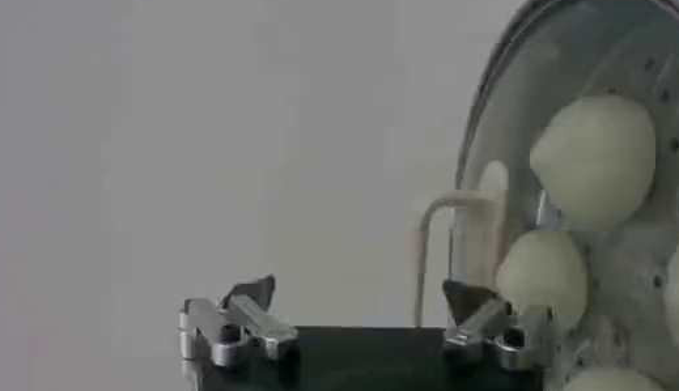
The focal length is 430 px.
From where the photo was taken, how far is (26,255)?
566 mm

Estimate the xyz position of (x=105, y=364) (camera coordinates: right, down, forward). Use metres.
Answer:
(-0.313, 0.225, 0.580)

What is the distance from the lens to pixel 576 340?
0.989 ft

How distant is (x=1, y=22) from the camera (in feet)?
1.755

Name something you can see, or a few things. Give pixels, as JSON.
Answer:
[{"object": "pale lid handle", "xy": [423, 247]}]

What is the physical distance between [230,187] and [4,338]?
0.363m

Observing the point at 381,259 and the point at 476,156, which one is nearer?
the point at 476,156

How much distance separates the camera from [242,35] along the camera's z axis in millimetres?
547

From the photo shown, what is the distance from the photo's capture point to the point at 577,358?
0.984 feet

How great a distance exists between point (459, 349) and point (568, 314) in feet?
0.675

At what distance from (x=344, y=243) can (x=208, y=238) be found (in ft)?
0.587

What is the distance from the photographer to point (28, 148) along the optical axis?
1.815 ft

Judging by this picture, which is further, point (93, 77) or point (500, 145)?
point (93, 77)

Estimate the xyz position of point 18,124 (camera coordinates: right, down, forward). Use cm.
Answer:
(-41.4, -9.1, 54.9)

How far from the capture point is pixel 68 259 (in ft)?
1.866

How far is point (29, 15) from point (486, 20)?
58.4cm

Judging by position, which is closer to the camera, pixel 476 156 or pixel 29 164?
pixel 476 156

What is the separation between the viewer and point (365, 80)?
55.5 centimetres
